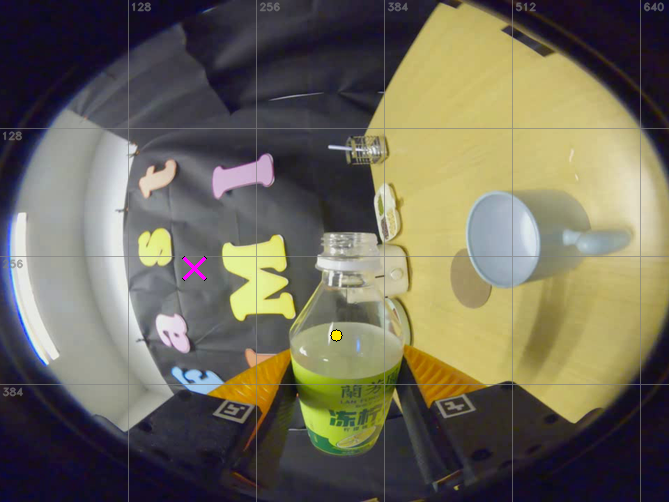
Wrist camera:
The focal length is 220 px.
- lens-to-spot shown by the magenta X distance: 83cm.
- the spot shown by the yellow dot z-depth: 10cm.
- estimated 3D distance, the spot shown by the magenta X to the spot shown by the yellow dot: 95cm.
